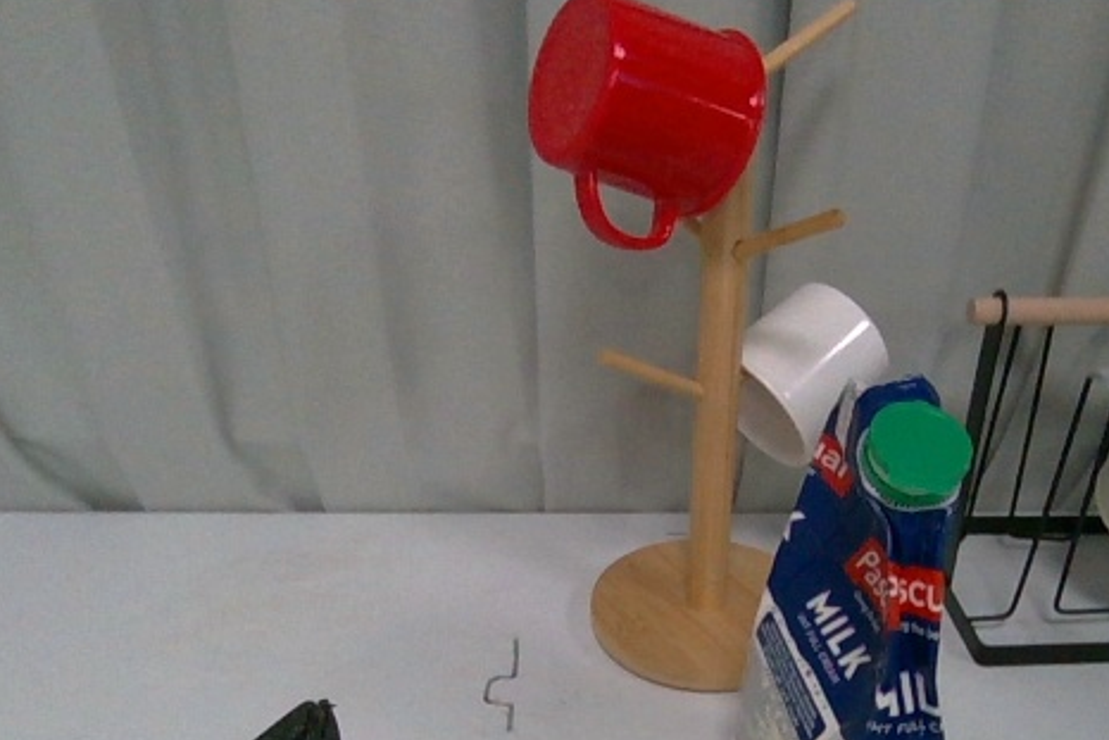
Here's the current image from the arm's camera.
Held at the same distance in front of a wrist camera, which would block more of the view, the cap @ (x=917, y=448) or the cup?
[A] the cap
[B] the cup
B

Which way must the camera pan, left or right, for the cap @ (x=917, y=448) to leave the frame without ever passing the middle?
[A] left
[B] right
A

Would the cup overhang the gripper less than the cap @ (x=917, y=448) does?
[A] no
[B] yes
A

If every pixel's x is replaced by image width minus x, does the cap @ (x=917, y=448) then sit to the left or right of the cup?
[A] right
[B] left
B

